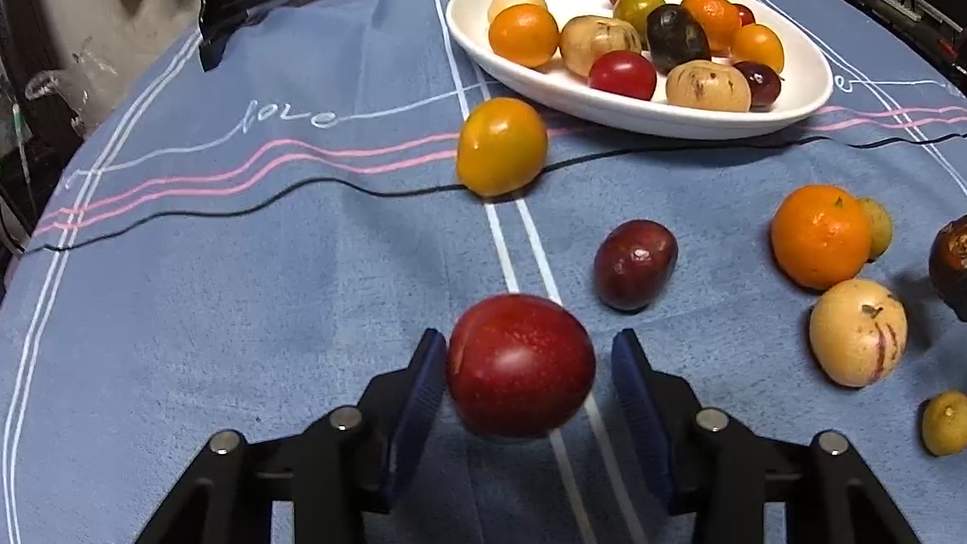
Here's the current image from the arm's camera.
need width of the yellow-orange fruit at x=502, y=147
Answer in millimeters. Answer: I'd estimate 38mm.
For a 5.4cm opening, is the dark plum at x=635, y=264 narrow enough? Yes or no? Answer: yes
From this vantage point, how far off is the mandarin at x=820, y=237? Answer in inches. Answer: Roughly 5.2in.
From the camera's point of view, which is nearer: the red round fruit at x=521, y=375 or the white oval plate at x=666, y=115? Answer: Closer: the red round fruit
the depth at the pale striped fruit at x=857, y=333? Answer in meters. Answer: 0.105m, roughly.
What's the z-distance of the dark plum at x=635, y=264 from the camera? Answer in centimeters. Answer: Maybe 13.5cm.
